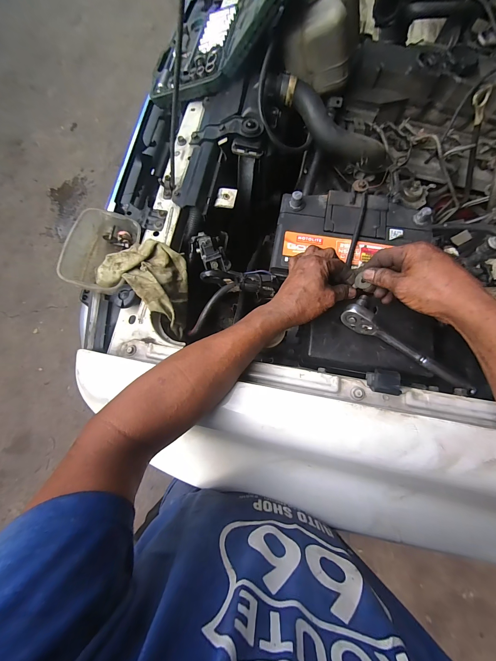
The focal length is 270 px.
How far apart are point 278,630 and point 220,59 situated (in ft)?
2.65

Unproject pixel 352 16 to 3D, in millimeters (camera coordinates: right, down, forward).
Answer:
(188, -567, 479)

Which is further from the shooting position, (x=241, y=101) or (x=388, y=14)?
(x=388, y=14)

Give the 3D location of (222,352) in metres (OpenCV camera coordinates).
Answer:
(-0.030, 0.025, 0.301)

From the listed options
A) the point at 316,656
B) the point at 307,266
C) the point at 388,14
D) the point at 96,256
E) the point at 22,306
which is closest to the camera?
the point at 316,656

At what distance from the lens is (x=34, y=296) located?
4.732 feet

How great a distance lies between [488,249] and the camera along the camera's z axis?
51.2cm

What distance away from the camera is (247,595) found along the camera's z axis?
0.620 ft

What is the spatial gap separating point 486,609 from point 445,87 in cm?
175.1

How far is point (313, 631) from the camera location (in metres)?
0.18

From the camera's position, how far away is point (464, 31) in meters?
0.61

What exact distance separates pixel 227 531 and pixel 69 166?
218.6cm

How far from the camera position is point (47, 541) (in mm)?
163

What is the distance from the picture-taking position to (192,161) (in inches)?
19.80

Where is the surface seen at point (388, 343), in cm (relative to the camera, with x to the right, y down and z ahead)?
(19.3, 1.8, 36.3)

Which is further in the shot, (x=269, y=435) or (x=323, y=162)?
(x=323, y=162)

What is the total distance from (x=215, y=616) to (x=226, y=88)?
30.52 inches

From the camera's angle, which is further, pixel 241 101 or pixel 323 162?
pixel 323 162

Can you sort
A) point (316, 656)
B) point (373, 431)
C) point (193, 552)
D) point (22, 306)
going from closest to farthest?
1. point (316, 656)
2. point (193, 552)
3. point (373, 431)
4. point (22, 306)

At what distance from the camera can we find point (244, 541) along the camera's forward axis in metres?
0.26

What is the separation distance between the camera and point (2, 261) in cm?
136.9

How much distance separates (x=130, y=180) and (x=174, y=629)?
699 mm

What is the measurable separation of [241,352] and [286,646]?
0.23m
